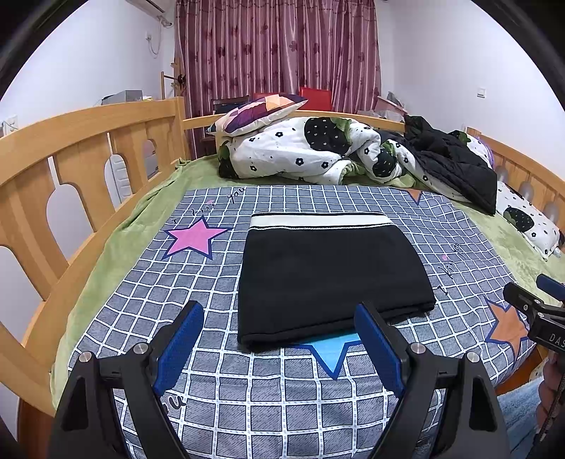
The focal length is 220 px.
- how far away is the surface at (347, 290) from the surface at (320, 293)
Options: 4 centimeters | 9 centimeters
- 4 centimeters
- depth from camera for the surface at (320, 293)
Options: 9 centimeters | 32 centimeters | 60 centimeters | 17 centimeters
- 32 centimeters
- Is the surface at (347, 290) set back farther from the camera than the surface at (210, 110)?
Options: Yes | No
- No
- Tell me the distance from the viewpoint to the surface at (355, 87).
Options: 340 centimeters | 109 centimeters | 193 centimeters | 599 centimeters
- 193 centimeters
